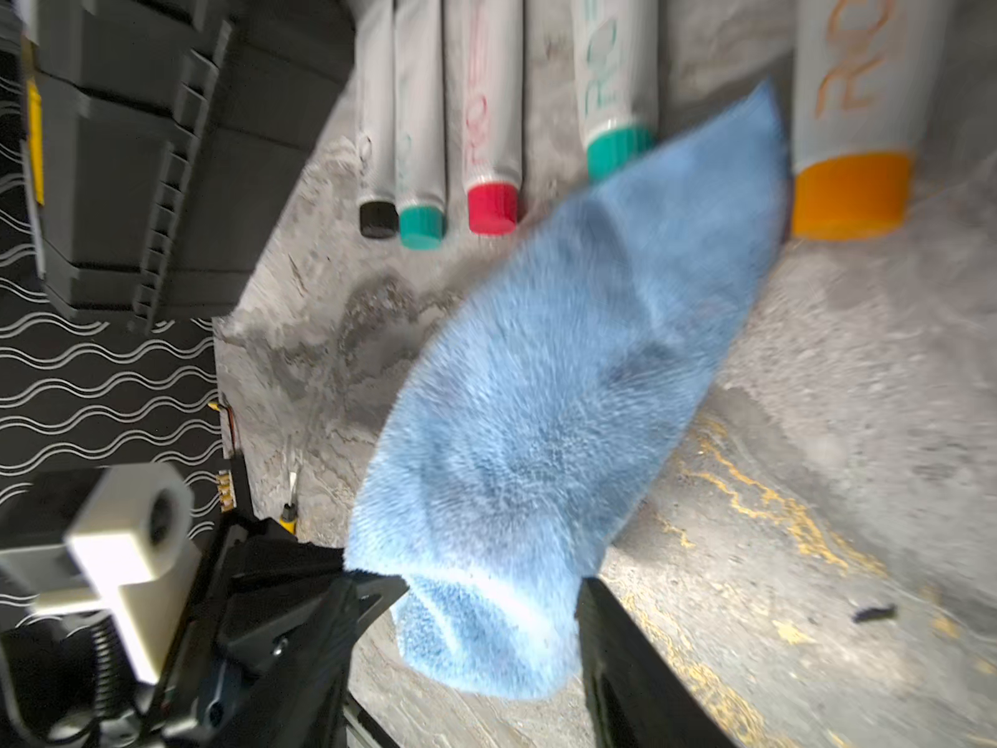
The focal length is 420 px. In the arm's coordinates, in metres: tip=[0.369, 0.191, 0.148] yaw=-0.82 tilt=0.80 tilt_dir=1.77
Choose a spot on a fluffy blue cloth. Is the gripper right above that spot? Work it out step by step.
Fluffy blue cloth: at (544, 409)
Where the gripper would land: (648, 480)
Offset right in the image ≈ -0.036 m
Offset up in the image ≈ 0.027 m
Image right, in the arm's axes = (cos(yaw), sin(yaw)) = (cos(-0.82), sin(-0.82)) = (0.682, -0.731)
Image up, in the arm's axes = (-sin(yaw), cos(yaw)) = (0.731, 0.682)
Move = offset right · image right + offset up · image up = -0.036 · (0.682, -0.731) + 0.027 · (0.731, 0.682) = (-0.005, 0.045) m
New position = tip + move = (0.369, 0.191) + (-0.005, 0.045) = (0.364, 0.236) m
Distance to move = √((-0.005)² + 0.045²) = 0.045 m
Lined up (within 0.02 m)? 0.045 ≥ 0.02, so no
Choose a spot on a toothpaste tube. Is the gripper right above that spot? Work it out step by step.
Toothpaste tube: at (495, 50)
Where the gripper would land: (648, 480)
Offset right in the image ≈ -0.091 m
Offset up in the image ≈ 0.200 m
Image right, in the arm's axes = (cos(yaw), sin(yaw)) = (cos(-0.82), sin(-0.82)) = (0.682, -0.731)
Image up, in the arm's axes = (-sin(yaw), cos(yaw)) = (0.731, 0.682)
Move = offset right · image right + offset up · image up = -0.091 · (0.682, -0.731) + 0.200 · (0.731, 0.682) = (0.084, 0.203) m
New position = tip + move = (0.369, 0.191) + (0.084, 0.203) = (0.453, 0.394) m
Distance to move = √(0.084² + 0.203²) = 0.220 m
Lined up (within 0.02 m)? 0.220 ≥ 0.02, so no
